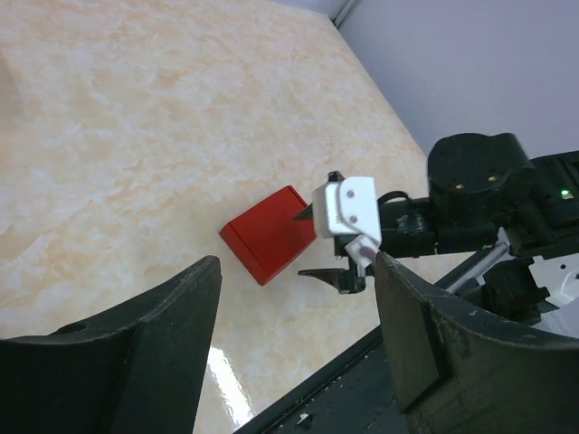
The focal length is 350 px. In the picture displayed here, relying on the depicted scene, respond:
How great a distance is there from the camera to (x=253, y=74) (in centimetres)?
62.8

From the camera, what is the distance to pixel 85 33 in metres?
0.476

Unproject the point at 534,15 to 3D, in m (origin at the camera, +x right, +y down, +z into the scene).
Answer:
(0.456, -0.383, 0.664)

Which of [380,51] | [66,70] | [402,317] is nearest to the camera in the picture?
[402,317]

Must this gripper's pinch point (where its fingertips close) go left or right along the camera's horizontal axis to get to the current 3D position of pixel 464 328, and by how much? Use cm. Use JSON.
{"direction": "right", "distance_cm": 3.4}

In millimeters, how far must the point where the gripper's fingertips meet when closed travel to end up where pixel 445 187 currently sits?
156

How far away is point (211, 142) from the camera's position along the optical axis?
1.627 ft

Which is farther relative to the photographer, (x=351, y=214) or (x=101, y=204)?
(x=101, y=204)

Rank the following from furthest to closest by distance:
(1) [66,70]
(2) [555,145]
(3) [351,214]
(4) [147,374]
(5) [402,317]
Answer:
1. (2) [555,145]
2. (1) [66,70]
3. (3) [351,214]
4. (5) [402,317]
5. (4) [147,374]

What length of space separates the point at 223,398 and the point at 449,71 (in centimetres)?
80.2

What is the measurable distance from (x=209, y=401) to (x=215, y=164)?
290mm

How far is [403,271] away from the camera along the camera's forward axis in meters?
0.118

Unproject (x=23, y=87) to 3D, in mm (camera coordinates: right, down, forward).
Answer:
(-303, -146, 391)

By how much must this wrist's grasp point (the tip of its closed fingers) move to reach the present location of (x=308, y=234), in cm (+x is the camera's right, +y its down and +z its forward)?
(1.8, 0.3, 32.0)

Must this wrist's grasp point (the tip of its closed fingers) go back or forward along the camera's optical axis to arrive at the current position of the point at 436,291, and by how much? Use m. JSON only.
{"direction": "back", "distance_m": 0.049}

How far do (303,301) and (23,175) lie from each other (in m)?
0.332

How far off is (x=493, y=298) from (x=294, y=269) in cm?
29.5

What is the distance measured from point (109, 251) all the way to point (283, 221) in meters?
0.203

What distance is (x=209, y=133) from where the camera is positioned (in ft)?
1.652

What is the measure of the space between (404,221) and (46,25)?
0.503m

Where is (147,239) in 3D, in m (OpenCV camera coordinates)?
(-0.158, 0.023, 0.381)

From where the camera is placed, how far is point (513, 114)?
0.726 m

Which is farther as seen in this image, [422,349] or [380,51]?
[380,51]

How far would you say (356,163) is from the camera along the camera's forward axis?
0.660 meters

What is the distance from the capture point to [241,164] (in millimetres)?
506

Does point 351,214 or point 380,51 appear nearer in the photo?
point 351,214

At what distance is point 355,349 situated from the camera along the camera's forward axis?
0.452m
